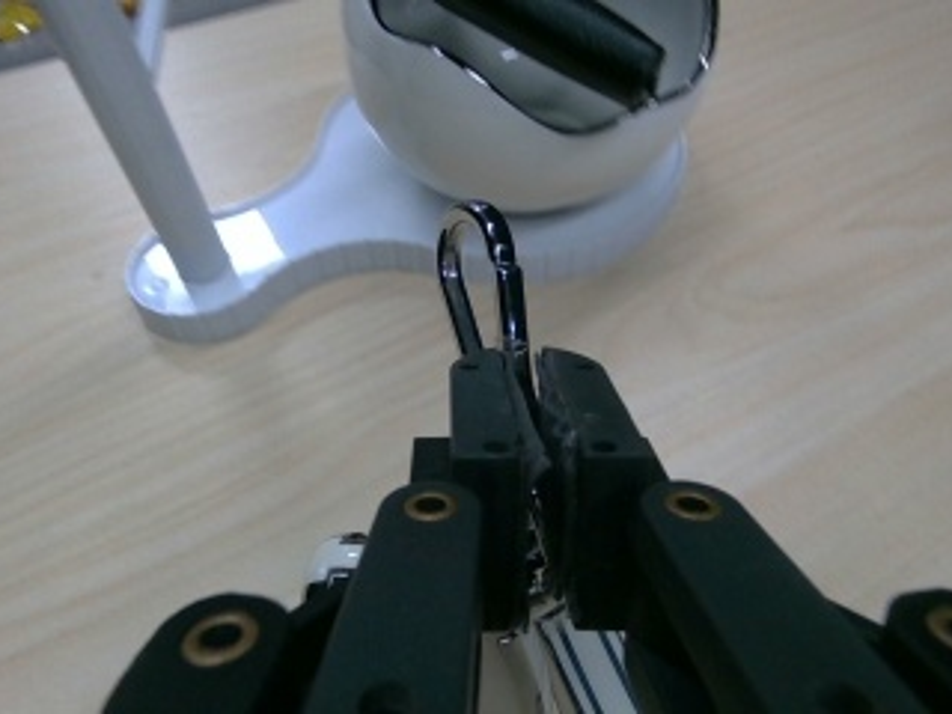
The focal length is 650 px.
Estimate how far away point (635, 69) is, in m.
0.174
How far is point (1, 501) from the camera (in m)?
0.203
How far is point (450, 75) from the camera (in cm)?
19.9
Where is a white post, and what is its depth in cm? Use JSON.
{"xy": [108, 63], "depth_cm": 18.0}
